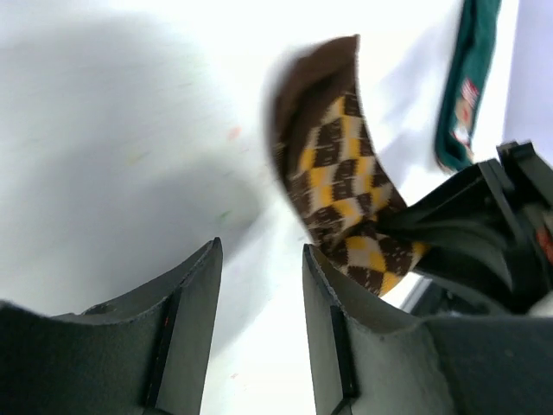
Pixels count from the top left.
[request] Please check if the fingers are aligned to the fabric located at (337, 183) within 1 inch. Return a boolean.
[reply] False
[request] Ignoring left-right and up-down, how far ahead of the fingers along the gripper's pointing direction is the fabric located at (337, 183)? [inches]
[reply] 2.4 inches
